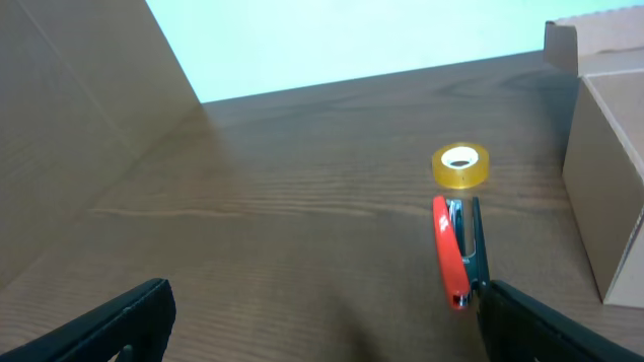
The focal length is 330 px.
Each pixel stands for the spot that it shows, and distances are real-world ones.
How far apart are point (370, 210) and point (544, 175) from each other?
0.168 m

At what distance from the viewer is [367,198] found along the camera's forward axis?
1.169ft

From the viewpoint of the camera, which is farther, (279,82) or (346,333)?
(279,82)

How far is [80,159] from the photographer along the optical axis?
0.507 m

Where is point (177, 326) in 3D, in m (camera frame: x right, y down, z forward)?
(-0.129, 0.130, 0.294)

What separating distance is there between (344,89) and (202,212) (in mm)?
330

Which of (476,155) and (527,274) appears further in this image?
(476,155)

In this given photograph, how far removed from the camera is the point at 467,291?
0.227 m

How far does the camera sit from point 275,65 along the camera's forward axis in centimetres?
64.6

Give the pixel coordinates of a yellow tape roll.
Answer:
(460,165)

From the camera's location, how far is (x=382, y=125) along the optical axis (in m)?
0.464

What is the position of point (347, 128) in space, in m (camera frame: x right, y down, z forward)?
(0.037, -0.077, 0.483)

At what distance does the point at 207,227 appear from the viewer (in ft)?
1.292

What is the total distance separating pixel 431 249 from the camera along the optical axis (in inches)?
11.16

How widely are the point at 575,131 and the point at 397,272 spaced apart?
185 millimetres

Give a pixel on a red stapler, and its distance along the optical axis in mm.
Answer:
[458, 246], 260 mm

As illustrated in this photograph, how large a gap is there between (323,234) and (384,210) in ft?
0.221

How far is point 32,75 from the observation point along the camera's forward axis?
1.487 feet

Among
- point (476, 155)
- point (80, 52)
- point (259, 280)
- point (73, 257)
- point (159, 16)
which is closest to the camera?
point (259, 280)
